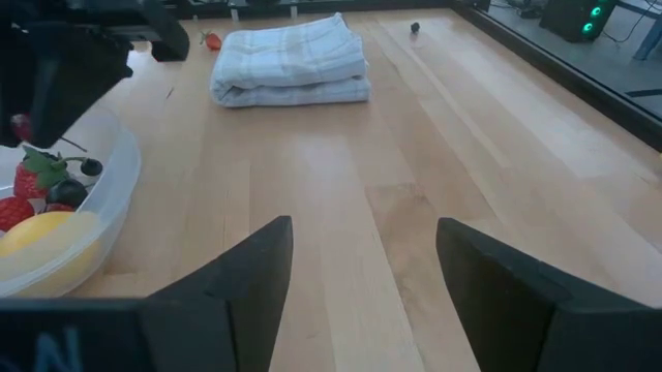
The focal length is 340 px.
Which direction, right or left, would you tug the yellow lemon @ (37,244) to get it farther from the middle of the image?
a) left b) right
a
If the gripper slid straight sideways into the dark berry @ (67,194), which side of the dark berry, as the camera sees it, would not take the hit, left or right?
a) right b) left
b
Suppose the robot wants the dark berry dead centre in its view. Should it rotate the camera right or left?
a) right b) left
b
